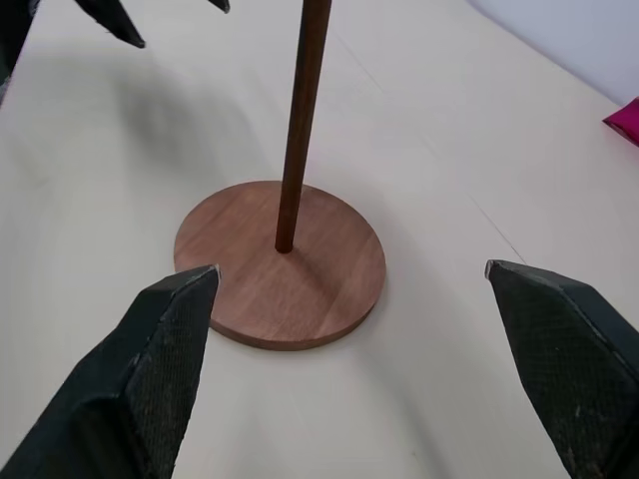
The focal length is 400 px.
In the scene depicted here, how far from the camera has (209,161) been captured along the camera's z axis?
1.065 ft

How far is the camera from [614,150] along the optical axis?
1.575 ft

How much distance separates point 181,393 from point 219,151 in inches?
11.25

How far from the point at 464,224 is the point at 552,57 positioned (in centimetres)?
50.2

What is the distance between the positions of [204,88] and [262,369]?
30.0 centimetres

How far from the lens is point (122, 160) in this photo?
1.011 feet

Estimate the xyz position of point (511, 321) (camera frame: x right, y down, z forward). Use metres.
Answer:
(0.046, 0.019, 0.091)

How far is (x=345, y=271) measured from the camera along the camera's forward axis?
26.0 cm

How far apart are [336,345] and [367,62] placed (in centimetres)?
41.1

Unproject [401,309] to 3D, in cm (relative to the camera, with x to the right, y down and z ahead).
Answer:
(5.7, 4.6, 25.9)

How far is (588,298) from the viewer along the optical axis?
0.071m

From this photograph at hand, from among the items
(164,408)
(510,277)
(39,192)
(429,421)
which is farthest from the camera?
(39,192)

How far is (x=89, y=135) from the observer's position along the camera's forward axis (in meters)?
0.323

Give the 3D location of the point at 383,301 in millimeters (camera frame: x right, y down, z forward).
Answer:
(46, 41, 261)

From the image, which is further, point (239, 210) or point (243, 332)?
point (239, 210)

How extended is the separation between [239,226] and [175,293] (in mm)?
199

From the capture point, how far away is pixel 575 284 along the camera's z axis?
7.5 centimetres

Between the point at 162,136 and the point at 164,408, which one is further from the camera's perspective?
the point at 162,136

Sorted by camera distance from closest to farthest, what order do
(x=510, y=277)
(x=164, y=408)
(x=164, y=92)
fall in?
1. (x=164, y=408)
2. (x=510, y=277)
3. (x=164, y=92)

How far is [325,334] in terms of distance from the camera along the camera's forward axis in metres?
0.228

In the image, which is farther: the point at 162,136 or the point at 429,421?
the point at 162,136

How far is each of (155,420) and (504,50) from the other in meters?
0.764

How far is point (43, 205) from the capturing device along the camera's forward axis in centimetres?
26.6
